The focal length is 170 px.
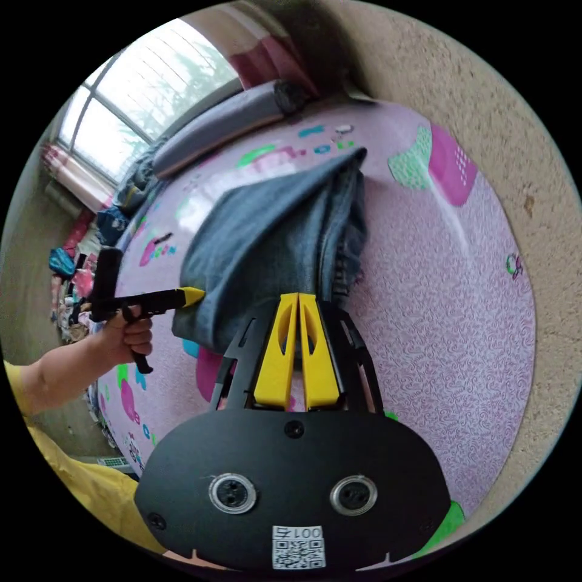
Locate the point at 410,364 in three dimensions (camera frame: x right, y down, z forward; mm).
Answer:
(141, 79, 165)

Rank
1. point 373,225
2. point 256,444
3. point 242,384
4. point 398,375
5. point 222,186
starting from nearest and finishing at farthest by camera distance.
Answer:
point 256,444 < point 242,384 < point 398,375 < point 373,225 < point 222,186

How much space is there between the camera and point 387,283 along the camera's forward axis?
20.8cm

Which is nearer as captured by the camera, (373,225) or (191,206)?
(373,225)

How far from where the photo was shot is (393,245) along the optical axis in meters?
0.222

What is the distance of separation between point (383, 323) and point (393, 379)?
0.232 ft

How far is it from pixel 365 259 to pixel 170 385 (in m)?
0.455

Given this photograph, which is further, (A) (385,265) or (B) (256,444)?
(A) (385,265)

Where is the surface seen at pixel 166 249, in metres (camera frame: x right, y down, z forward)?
(-0.438, -0.167, 0.483)

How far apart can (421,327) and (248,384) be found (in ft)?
0.687

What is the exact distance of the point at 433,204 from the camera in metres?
0.219

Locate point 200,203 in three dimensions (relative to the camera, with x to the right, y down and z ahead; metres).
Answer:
(-0.329, -0.339, 0.507)

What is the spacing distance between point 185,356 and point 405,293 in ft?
1.320

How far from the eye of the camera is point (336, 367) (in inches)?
2.74

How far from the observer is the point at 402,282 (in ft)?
0.658

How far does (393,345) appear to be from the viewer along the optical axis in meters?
0.181

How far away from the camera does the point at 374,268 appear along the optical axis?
0.724 ft

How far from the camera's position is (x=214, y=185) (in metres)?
0.530

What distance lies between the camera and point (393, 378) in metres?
0.168

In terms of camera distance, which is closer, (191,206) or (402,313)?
(402,313)

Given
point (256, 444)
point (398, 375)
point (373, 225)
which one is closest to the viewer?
point (256, 444)

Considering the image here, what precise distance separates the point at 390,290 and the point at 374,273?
0.033m
